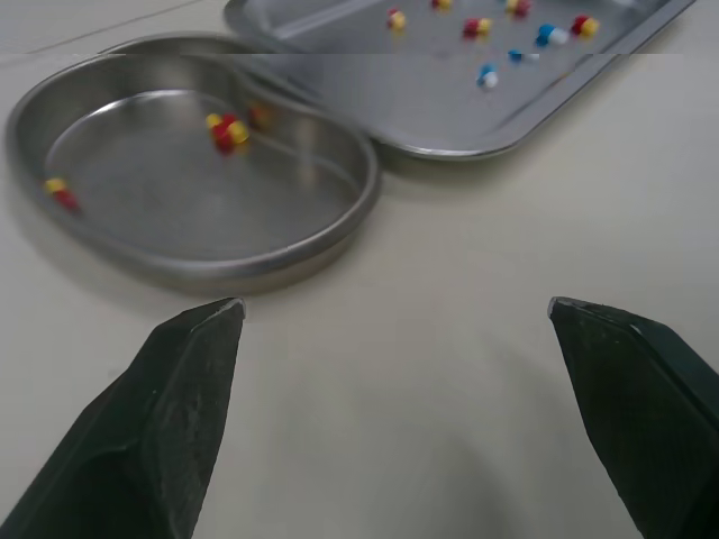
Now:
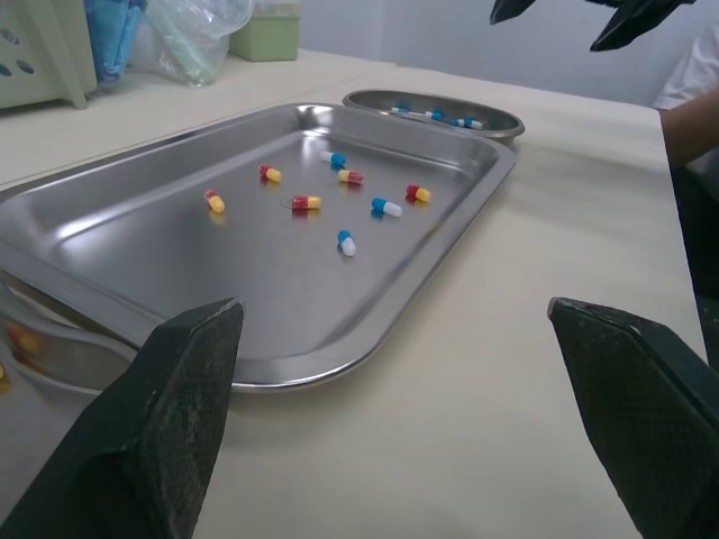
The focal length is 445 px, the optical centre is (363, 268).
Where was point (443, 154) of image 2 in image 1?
out of view
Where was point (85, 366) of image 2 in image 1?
[334, 116]
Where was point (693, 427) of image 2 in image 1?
on the gripper
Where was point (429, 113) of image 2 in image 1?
out of view
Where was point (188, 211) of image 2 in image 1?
[373, 25]
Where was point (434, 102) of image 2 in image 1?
out of view
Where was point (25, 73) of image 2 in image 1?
out of view
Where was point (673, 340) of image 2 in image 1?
on the gripper
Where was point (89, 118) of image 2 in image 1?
out of view
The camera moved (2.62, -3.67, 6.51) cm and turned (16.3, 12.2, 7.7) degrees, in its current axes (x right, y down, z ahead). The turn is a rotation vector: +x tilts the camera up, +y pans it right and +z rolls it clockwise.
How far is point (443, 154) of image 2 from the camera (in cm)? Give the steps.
In image 1: out of view, so can't triangulate
Estimated depth ≈ 36.2 cm
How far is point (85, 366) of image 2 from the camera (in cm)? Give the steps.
In image 1: (334, 116)
Lens distortion: small
Corrected for the turn = (334, 116) rotated by (-16.3, -12.2, -7.7) degrees = (228, 256)
Disparity in x = 228 − 85 = 143 px
Pixels from centre = 228 − 363 = -135 px
Depth = (focal length × move right − pixels from centre × move ahead) / disparity = (445 × 2.62 − (-135) × 6.51) / 143 = (1165.9 − (-878.85)) / 143 = 2044.75 / 143 = 14.3 cm
